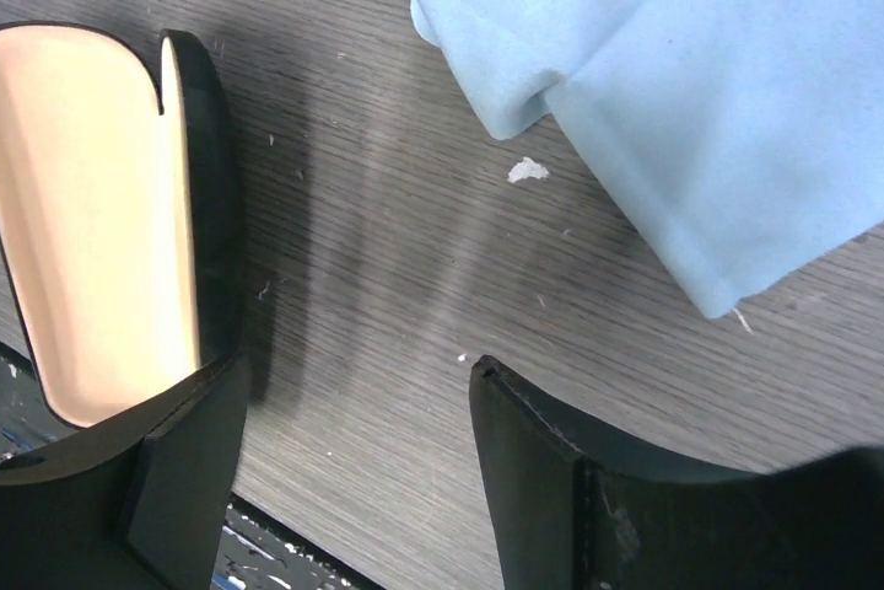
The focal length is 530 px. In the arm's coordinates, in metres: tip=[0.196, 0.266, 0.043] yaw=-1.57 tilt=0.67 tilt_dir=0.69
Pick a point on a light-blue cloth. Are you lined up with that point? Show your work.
Light-blue cloth: pixel (717, 98)
Going straight down, the gripper lands at: (403, 321)
Error right in the picture ≈ 0.075 m
Error up in the picture ≈ 0.071 m
Picture right, in the arm's axes = (cos(yaw), sin(yaw)) = (cos(-1.57), sin(-1.57)) = (0.001, -1.000)
Picture up, in the arm's axes = (-sin(yaw), cos(yaw)) = (1.000, 0.001)
Move = error right × picture right + error up × picture up = 0.075 × (0.001, -1.000) + 0.071 × (1.000, 0.001) = (0.071, -0.075) m
Target = tip + move = (0.196, 0.266) + (0.071, -0.075) = (0.267, 0.191) m
Length of the move = √(0.071² + (-0.075)²) = 0.103 m
Lined up (within 0.02 m)? 0.103 ≥ 0.02, so no
